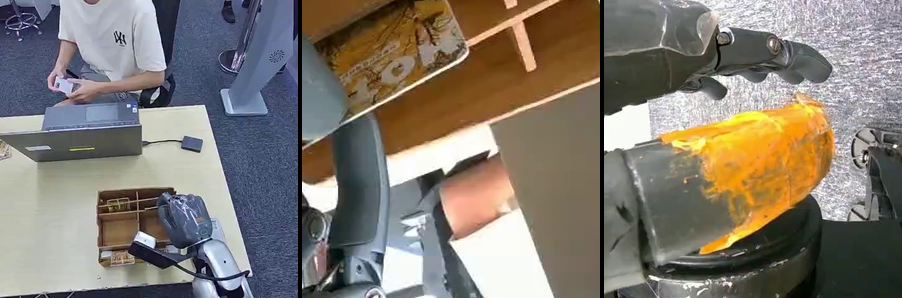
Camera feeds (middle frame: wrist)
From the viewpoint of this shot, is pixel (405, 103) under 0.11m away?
nope
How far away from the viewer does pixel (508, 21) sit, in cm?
Around 15.2cm.
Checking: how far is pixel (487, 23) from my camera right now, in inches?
Pixel (487, 23) sits about 6.0in away.
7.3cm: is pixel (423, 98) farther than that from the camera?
yep
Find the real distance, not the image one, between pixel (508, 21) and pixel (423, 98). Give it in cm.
The distance is about 4.4cm.
